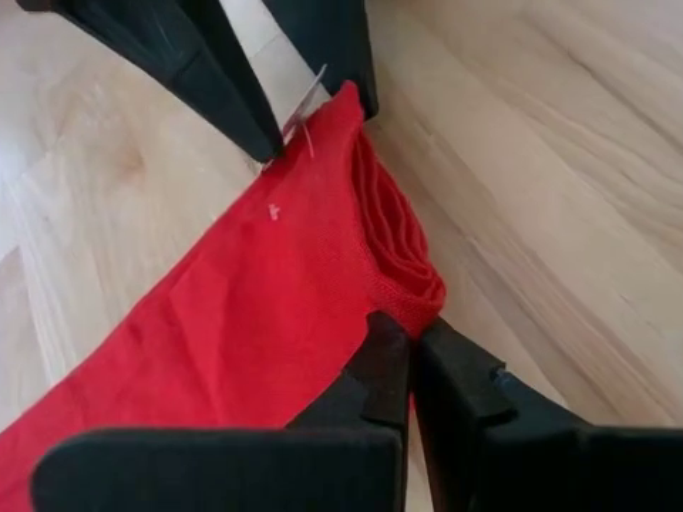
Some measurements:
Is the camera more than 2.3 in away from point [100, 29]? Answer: yes
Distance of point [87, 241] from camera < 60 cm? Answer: yes
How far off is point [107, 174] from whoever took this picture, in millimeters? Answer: The depth is 248 mm.
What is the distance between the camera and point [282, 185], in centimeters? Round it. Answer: The camera is 18 cm from point [282, 185].
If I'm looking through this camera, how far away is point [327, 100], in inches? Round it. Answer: It's roughly 7 in from the lens.
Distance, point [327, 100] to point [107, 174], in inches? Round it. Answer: About 5 in.
